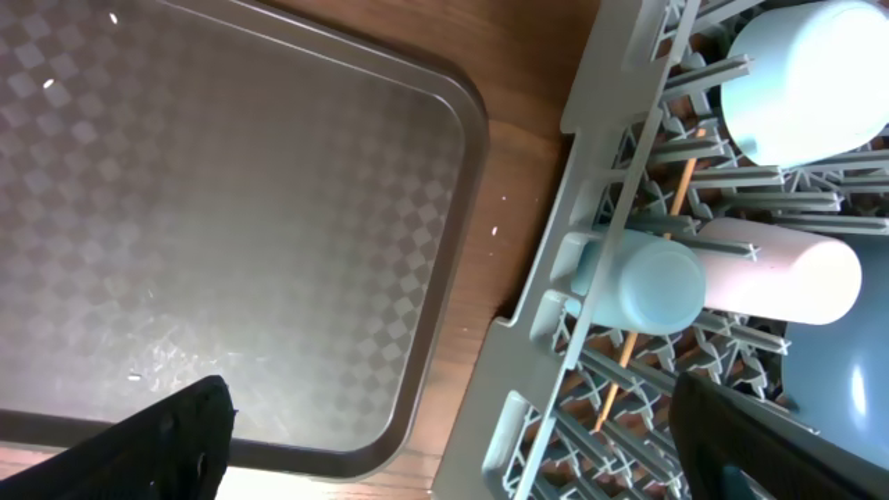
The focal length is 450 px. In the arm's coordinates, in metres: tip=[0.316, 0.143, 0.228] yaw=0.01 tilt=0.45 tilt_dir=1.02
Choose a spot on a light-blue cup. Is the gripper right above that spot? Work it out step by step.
Light-blue cup: at (649, 303)
Going straight down, the gripper lands at: (361, 279)
Gap right in the image ≈ 0.160 m
Gap up in the image ≈ -0.006 m
Image right, in the arm's axes = (cos(yaw), sin(yaw)) = (cos(0.01), sin(0.01)) = (1.000, 0.010)
Image up, in the arm's axes = (-sin(yaw), cos(yaw)) = (-0.010, 1.000)
Move = gap right * image right + gap up * image up = 0.160 * (1.000, 0.010) + (-0.006) * (-0.010, 1.000) = (0.160, -0.004) m
Target = tip + move = (0.316, 0.143) + (0.160, -0.004) = (0.476, 0.139) m
Length of the move = sqrt(0.160^2 + (-0.004)^2) = 0.160 m
Lined up (within 0.02 m)? 0.160 >= 0.02, so no
